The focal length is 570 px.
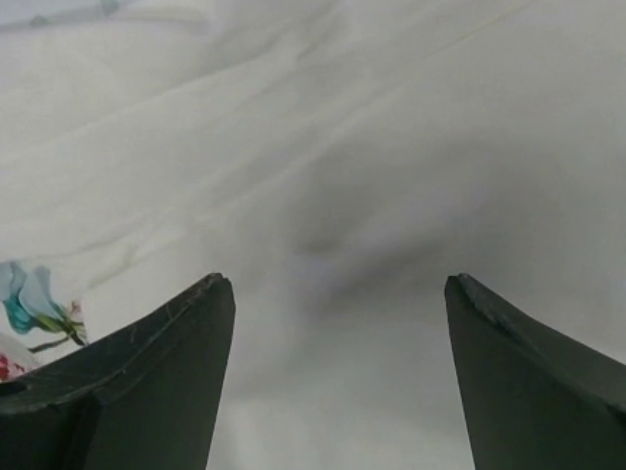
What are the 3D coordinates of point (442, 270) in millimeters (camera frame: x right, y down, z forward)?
(40, 11, 172)

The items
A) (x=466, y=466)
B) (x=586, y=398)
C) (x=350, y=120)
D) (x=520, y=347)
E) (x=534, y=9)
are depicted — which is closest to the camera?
(x=586, y=398)

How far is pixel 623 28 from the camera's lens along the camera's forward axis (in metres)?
0.14

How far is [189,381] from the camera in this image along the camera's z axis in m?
0.11

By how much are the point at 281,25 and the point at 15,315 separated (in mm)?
153

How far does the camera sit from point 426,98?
15.9cm

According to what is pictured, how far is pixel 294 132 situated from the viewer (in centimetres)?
17.3

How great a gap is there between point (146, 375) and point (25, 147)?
14.7cm

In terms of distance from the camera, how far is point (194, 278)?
7.74 inches

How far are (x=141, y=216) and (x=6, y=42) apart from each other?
0.07m

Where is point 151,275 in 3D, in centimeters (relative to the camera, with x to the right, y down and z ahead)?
(-5.6, 1.4, 20.2)

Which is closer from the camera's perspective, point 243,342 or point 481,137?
point 481,137

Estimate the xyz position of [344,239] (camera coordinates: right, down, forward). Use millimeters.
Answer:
(10, 1, 178)

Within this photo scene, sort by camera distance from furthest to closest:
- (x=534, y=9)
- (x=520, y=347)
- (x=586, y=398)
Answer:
(x=534, y=9) > (x=520, y=347) > (x=586, y=398)

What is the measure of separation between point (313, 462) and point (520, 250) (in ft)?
0.35

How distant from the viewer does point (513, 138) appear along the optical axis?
0.16 m

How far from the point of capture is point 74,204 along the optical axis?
0.20 metres

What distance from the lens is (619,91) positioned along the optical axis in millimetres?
144

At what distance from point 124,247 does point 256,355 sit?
6.0 centimetres

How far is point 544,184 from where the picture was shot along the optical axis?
0.514 ft

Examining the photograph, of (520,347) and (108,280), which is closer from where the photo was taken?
(520,347)

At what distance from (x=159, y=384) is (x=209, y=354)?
0.03 meters

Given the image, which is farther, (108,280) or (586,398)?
(108,280)
